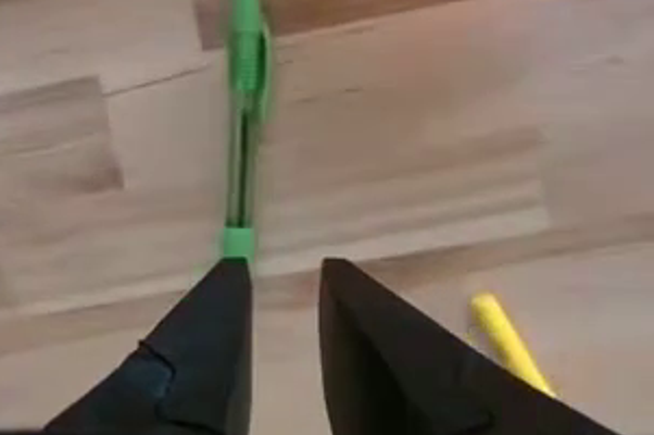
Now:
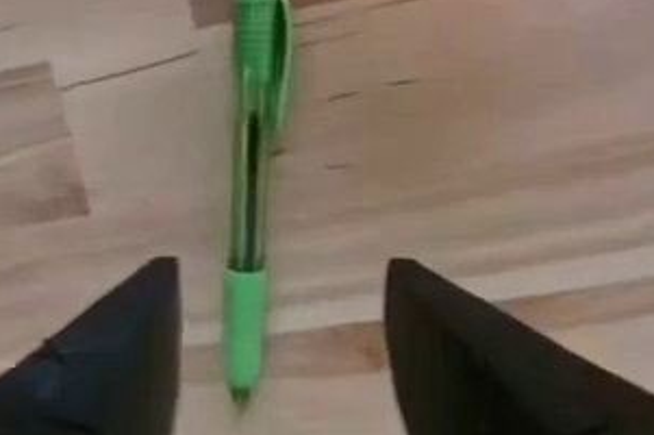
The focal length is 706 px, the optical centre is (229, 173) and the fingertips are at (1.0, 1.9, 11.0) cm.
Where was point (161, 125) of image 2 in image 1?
[177, 122]
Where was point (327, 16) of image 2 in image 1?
[295, 43]
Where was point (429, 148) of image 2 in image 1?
[370, 138]
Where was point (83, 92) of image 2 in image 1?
[121, 97]
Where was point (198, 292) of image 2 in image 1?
[205, 246]
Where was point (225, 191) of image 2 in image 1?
[223, 171]
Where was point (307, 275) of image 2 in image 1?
[284, 232]
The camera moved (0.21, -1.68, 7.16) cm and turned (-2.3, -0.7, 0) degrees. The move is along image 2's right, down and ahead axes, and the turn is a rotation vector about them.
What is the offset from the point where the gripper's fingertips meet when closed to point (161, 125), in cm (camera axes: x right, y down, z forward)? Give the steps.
Same point in image 1: (177, 122)
Lens distortion: small
Without the rotation = (177, 122) rotated by (2.3, 0.7, 0) degrees = (185, 93)
Parallax in y = 93 - 125 = -32 px
Pixels from centre = 93 - 173 = -80 px
Depth = (focal length * move down - pixels from centre * move ahead) / parallax = (706 * (-1.68) - (-80) * 7.16) / (-32) = (-1186.08 - (-572.8)) / (-32) = -613.28 / (-32) = 19.2 cm
Right of the camera = (x - centre x) * depth / focal length = (161 - 229) * 19.2 / 706 = -1.8 cm
Down from the camera = (y - centre y) * depth / focal length = (125 - 173) * 19.2 / 706 = -1.3 cm
Offset = (right, down, depth) - fingertips = (-1.8, -1.3, 19.2) - (1.0, 1.9, 11.0) = (-2.8, -3.2, 8.2) cm
Between the fingers? no
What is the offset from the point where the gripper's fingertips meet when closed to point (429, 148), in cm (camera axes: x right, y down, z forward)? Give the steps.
Same point in image 1: (370, 138)
Lens distortion: small
Without the rotation = (370, 138) rotated by (2.3, 0.7, 0) degrees = (379, 109)
Parallax in x = 379 - 429 = -50 px
Pixels from centre = 379 - 229 = 150 px
Depth = (focal length * move right - pixels from centre * move ahead) / parallax = (706 * 0.21 - 150 * 7.16) / (-50) = (148.26 - 1074) / (-50) = -925.74 / (-50) = 18.5 cm
Right of the camera = (x - centre x) * depth / focal length = (429 - 229) * 18.5 / 706 = 5.2 cm
Down from the camera = (y - centre y) * depth / focal length = (148 - 173) * 18.5 / 706 = -0.7 cm
Offset = (right, down, depth) - fingertips = (5.2, -0.7, 18.5) - (1.0, 1.9, 11.0) = (4.2, -2.6, 7.5) cm
Between the fingers? no
